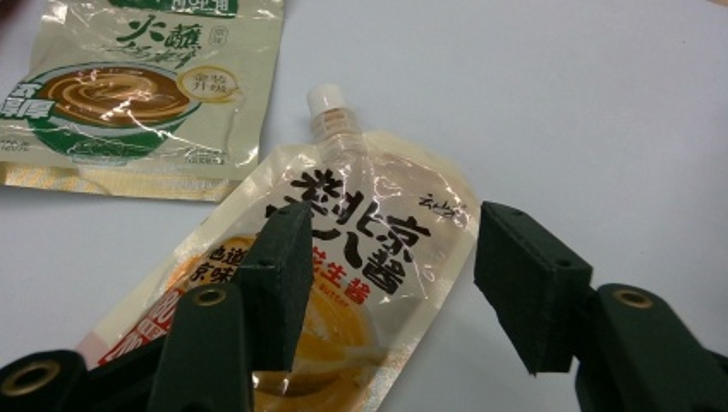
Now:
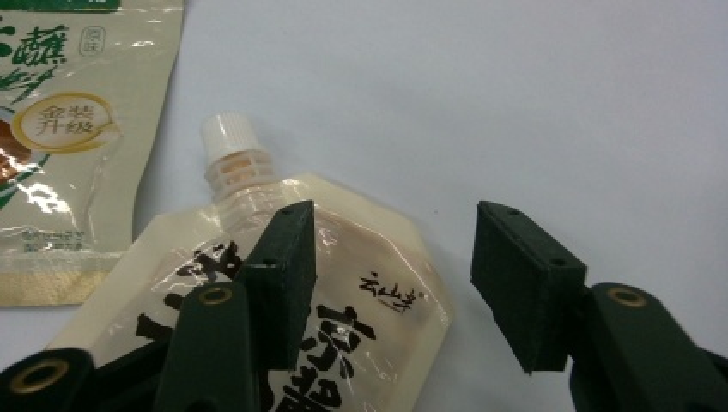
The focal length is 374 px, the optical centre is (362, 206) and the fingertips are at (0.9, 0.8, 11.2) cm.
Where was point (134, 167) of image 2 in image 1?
[256, 117]
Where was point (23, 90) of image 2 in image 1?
[178, 62]
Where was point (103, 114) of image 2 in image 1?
[232, 82]
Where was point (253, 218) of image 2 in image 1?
[343, 154]
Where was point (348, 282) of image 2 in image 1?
[411, 201]
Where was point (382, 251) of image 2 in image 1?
[436, 181]
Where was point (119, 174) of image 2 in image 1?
[246, 120]
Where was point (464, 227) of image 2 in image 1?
[495, 171]
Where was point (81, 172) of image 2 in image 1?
[221, 116]
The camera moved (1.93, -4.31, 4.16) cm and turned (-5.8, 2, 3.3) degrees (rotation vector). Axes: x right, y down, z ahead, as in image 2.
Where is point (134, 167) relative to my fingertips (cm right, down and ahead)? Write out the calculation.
In image 1: (256, 117)
Lens distortion: small
Corrected for the turn = (256, 117) rotated by (5.8, -2, -3.3) degrees = (232, 82)
Shift in x = 232 - 134 = 98 px
Pixels from centre = 232 - 362 = -130 px
Depth = (focal length * move right - pixels from centre * move ahead) / shift = (374 * 1.93 - (-130) * 4.16) / 98 = (721.82 - (-540.8)) / 98 = 1262.62 / 98 = 12.9 cm
Right of the camera = (x - centre x) * depth / focal length = (134 - 362) * 12.9 / 374 = -7.9 cm
Down from the camera = (y - centre y) * depth / focal length = (167 - 206) * 12.9 / 374 = -1.3 cm
Offset = (right, down, depth) - fingertips = (-7.9, -1.3, 12.9) - (0.9, 0.8, 11.2) = (-8.8, -2.1, 1.7) cm
Between the fingers? no
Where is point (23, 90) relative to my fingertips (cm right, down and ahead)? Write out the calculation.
In image 1: (178, 62)
Lens distortion: small
Corrected for the turn = (178, 62) rotated by (5.8, -2, -3.3) degrees = (143, 26)
Shift in x = 143 - 23 = 120 px
Pixels from centre = 143 - 362 = -219 px
Depth = (focal length * move right - pixels from centre * move ahead) / shift = (374 * 1.93 - (-219) * 4.16) / 120 = (721.82 - (-911.04)) / 120 = 1632.86 / 120 = 13.6 cm
Right of the camera ~ -12.5 cm
Down from the camera ~ -4.3 cm
Offset = (right, down, depth) - fingertips = (-12.5, -4.3, 13.6) - (0.9, 0.8, 11.2) = (-13.4, -5.1, 2.4) cm
Between the fingers? no
